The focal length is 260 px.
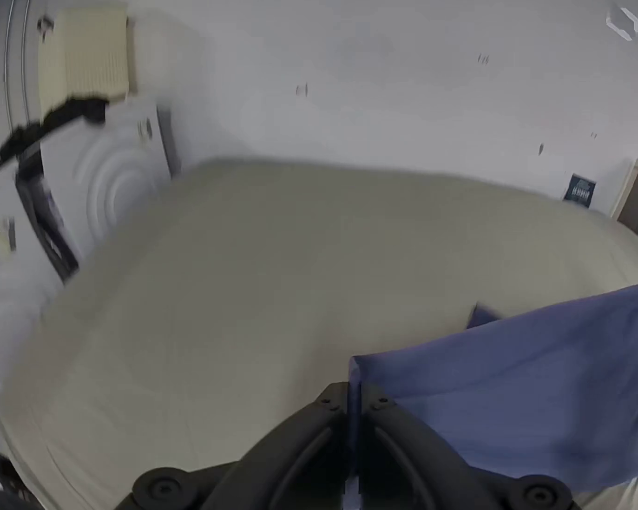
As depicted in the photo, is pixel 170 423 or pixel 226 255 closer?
pixel 170 423

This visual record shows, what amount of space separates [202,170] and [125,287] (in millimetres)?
607

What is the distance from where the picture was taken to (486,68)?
2.162 feet

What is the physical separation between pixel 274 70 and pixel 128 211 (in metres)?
0.73

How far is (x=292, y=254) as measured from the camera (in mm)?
502

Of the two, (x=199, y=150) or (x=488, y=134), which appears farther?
(x=199, y=150)

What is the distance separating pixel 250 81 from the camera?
0.88 metres

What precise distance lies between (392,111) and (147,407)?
3.459ft

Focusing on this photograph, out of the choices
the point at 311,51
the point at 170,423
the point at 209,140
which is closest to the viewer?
the point at 170,423

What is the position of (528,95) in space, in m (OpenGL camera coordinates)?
(0.755, 0.634, -0.661)

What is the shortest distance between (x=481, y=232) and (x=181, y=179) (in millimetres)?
972

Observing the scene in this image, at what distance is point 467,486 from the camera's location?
0.04 meters

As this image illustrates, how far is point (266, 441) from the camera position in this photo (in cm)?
6.5

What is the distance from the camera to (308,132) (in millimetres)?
963

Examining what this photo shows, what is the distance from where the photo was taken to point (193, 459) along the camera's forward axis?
22.5 cm

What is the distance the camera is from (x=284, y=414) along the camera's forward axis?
0.896ft

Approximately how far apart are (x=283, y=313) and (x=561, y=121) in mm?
1228

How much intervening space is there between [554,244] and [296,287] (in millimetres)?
683

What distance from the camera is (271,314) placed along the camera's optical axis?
1.288 feet

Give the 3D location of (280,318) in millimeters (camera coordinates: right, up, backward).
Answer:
(-59, -94, -385)

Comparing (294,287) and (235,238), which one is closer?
(294,287)

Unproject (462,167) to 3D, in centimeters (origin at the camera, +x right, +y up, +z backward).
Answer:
(55.6, 36.0, -91.0)

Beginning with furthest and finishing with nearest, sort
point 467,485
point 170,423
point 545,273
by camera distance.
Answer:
point 545,273, point 170,423, point 467,485
